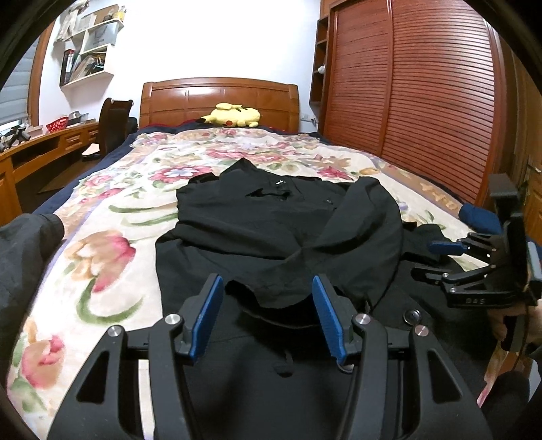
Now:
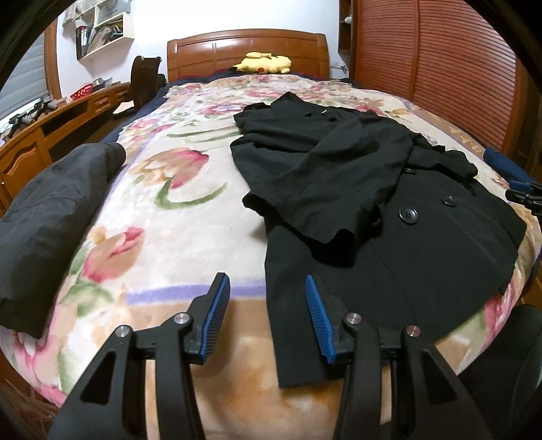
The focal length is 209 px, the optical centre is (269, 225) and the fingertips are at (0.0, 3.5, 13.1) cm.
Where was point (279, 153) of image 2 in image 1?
[208, 257]
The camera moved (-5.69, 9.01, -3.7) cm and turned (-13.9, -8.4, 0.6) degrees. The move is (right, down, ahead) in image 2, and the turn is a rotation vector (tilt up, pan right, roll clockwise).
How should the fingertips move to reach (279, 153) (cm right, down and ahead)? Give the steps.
In image 1: (208, 257)
Lens distortion: too large to triangulate
Estimated depth ≈ 30.7 cm
Right of the camera ≈ 1.6 cm
Down from the camera ≈ -11.1 cm
From the fingertips = (right, down, depth) - fingertips = (1.6, -11.1, 30.7) - (0.0, 3.5, 13.1) = (1.6, -14.6, 17.6) cm
Between the fingers? no
